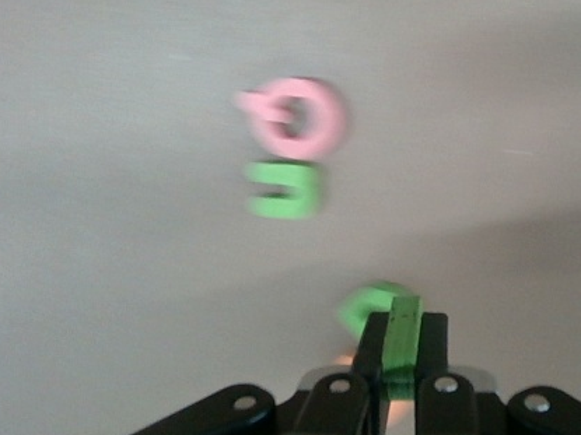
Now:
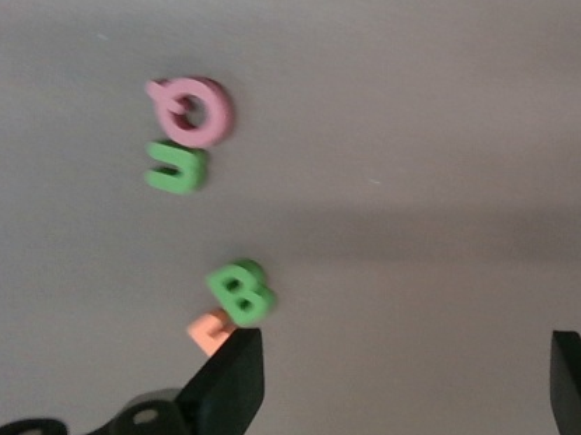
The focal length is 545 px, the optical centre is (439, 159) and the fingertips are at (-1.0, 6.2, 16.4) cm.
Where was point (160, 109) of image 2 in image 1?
[257, 122]
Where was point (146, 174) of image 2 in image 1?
[253, 203]
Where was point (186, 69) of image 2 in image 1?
[280, 71]
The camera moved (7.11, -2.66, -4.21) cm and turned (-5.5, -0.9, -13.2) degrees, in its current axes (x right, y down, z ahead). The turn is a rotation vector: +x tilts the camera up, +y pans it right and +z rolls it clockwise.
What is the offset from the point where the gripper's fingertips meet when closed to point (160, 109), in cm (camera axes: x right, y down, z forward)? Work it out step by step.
In image 1: (257, 122)
Lens distortion: small
With the camera's turn undone = (257, 122) rotated by (5.5, 0.9, 13.2) degrees = (283, 29)
Shift in x = 283 − 160 = 123 px
Pixels from centre = 283 − 439 = -156 px
Depth = (focal length × move right − pixels from centre × move ahead) / shift = (545 × 7.11 − (-156) × (-4.21)) / 123 = (3874.95 − 656.76) / 123 = 3218.19 / 123 = 26.2 cm
Right of the camera = (x − centre x) × depth / focal length = (160 − 439) × 26.2 / 545 = -13.4 cm
Down from the camera = (y − centre y) × depth / focal length = (109 − 159) × 26.2 / 545 = -2.4 cm
From the fingertips = (right, down, depth) − fingertips = (-13.4, -2.4, 26.2) − (-1.0, 6.2, 16.4) = (-12.4, -8.6, 9.8) cm
Between the fingers? no
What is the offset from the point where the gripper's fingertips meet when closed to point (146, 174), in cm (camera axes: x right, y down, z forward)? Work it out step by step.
In image 1: (253, 203)
Lens distortion: small
With the camera's turn undone = (253, 203) rotated by (5.5, 0.9, 13.2) degrees = (263, 109)
Shift in x = 263 − 146 = 117 px
Pixels from centre = 263 − 439 = -176 px
Depth = (focal length × move right − pixels from centre × move ahead) / shift = (545 × 7.11 − (-176) × (-4.21)) / 117 = (3874.95 − 740.96) / 117 = 3133.99 / 117 = 26.8 cm
Right of the camera ≈ -14.6 cm
Down from the camera ≈ 0.7 cm
From the fingertips = (right, down, depth) − fingertips = (-14.6, 0.7, 26.8) − (-1.0, 6.2, 16.4) = (-13.6, -5.5, 10.4) cm
Between the fingers? no
